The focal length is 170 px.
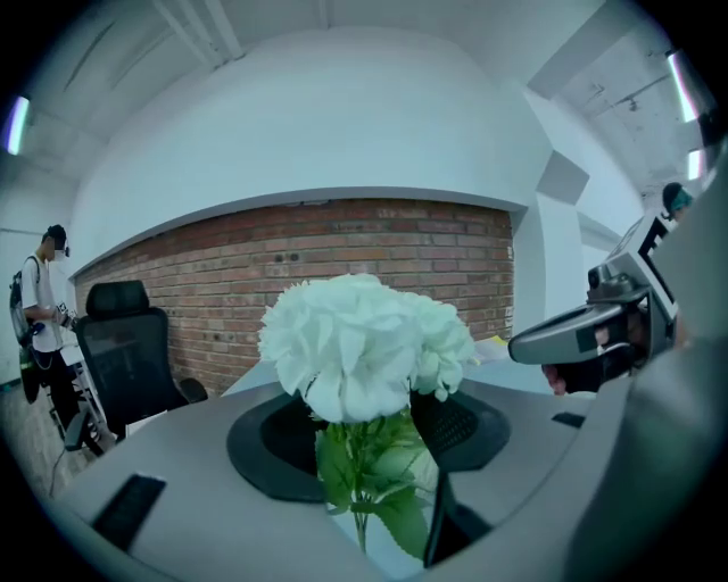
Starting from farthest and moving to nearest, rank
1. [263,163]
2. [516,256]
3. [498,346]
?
1. [516,256]
2. [498,346]
3. [263,163]

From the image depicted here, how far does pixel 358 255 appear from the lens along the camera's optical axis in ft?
2.295

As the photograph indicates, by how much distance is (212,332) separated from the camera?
68.0 cm

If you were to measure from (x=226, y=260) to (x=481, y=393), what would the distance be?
946 millimetres

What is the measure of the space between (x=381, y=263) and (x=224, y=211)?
0.740 metres

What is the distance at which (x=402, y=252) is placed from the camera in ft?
2.324

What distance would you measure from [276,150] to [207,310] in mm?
806

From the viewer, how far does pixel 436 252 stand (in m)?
0.716

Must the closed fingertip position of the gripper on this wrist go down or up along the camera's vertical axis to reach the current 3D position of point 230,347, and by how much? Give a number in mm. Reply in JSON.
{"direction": "down", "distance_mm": 232}

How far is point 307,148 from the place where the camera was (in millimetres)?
530

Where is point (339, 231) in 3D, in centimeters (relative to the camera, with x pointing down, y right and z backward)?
(-24.2, -11.4, -69.0)

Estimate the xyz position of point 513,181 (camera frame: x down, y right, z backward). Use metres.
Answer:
(-0.504, 0.682, -0.572)

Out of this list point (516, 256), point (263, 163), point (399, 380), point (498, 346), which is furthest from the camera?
point (516, 256)

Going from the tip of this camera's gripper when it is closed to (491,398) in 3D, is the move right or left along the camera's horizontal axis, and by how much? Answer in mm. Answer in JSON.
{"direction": "right", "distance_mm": 42}

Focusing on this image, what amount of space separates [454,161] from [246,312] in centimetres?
110.4

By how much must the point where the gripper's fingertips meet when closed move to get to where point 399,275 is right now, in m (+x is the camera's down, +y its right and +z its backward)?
(-0.111, 0.131, -0.603)

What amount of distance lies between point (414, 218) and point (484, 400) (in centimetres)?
75.7

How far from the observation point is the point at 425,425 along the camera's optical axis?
0.071 meters

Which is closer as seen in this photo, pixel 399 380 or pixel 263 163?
pixel 399 380

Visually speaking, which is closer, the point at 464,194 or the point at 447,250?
the point at 464,194

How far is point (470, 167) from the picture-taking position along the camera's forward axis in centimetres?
56.1

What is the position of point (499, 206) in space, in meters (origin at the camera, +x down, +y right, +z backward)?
(-0.387, 0.618, -0.634)

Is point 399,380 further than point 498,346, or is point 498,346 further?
point 498,346

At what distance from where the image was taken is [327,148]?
0.534 metres

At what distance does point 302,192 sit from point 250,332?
0.642 metres

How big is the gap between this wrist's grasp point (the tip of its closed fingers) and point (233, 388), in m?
0.626

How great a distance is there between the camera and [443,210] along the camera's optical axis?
70.6 cm
